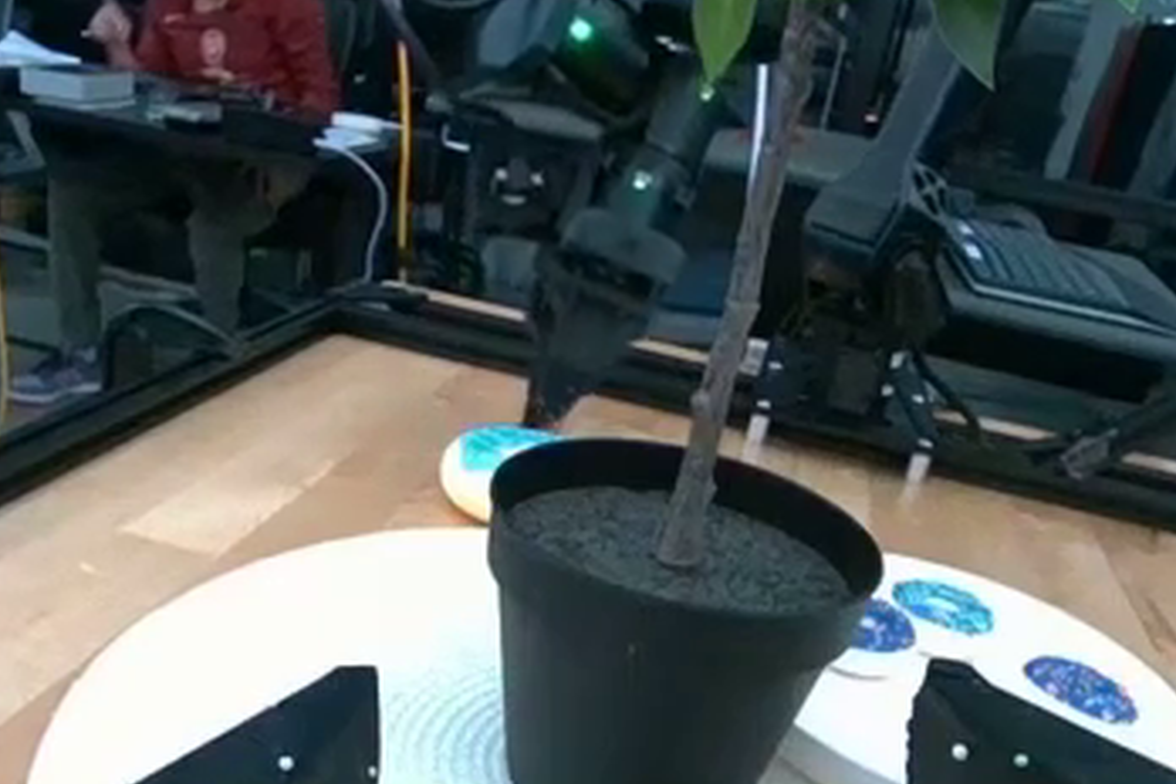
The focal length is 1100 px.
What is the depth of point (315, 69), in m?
2.16
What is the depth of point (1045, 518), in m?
0.69
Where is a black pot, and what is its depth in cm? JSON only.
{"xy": [680, 616], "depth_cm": 28.6}
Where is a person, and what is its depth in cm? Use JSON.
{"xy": [221, 45], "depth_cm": 210.5}
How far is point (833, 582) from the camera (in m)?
0.34
